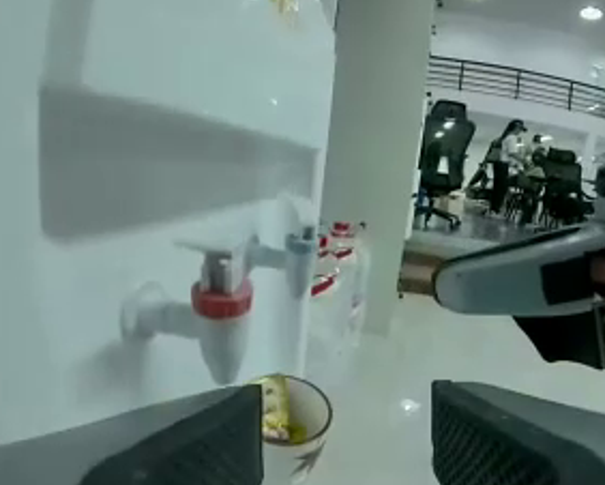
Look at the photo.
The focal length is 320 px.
the depth at the surface at [131, 243]?
=> 0.14m
Quick one: the red tap at [222, 307] nearer the lens than the surface at [483, 95]? (Y/N)
=> Y
Please report the distance between the lens and the surface at [365, 166].
=> 1.39m
Would you say the surface at [378, 1] is behind the surface at [119, 63], depth-wise, from the camera's view? (Y/N)
=> Y
Report the depth value at the surface at [331, 192].
=> 1.46m
In this picture, how far from the camera is the surface at [387, 140]?
=> 1.34m
In three-dimensional space, how far apart are the surface at [387, 140] and the red tap at [222, 307]?
=> 1.36m
